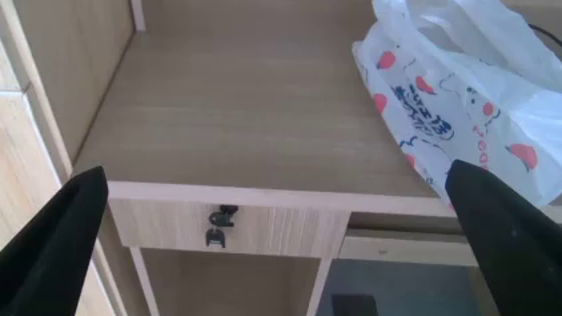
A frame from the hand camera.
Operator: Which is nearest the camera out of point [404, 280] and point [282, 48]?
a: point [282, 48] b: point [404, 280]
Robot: a: point [282, 48]
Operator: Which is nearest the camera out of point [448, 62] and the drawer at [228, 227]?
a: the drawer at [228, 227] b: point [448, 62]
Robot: b: point [448, 62]
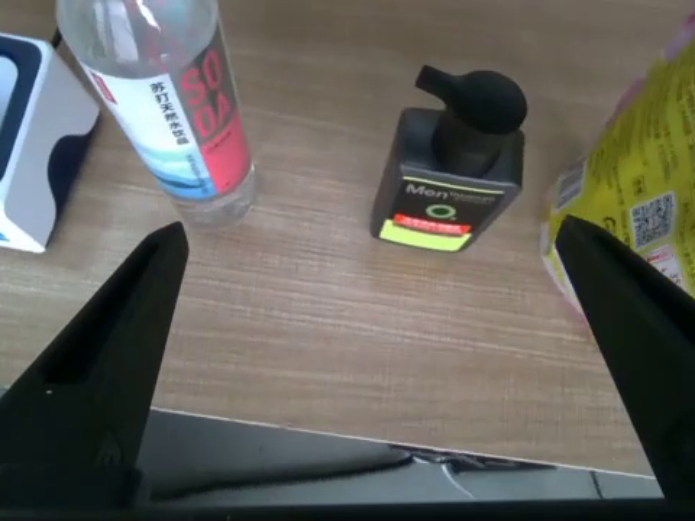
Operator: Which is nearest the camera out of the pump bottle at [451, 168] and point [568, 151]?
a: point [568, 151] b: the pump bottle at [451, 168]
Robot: b: the pump bottle at [451, 168]
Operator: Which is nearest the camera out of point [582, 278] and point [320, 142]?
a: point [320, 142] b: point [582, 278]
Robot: b: point [582, 278]
